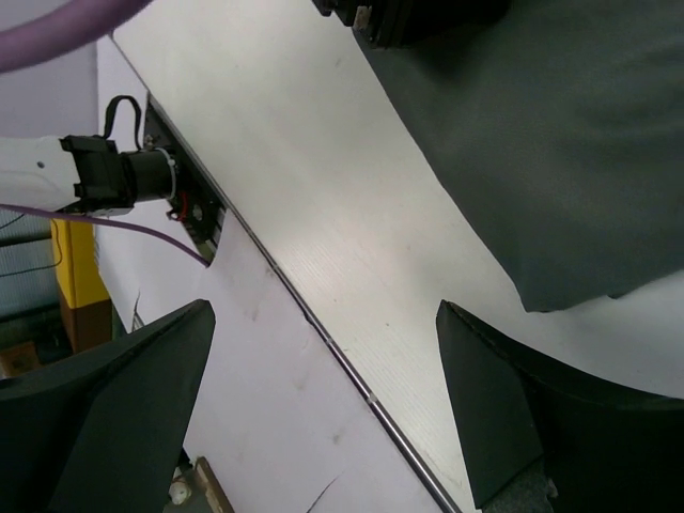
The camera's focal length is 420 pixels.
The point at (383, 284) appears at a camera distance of 32.4 cm.
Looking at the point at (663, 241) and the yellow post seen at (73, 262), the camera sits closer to the point at (663, 241).
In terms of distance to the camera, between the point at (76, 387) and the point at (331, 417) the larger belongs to the point at (331, 417).
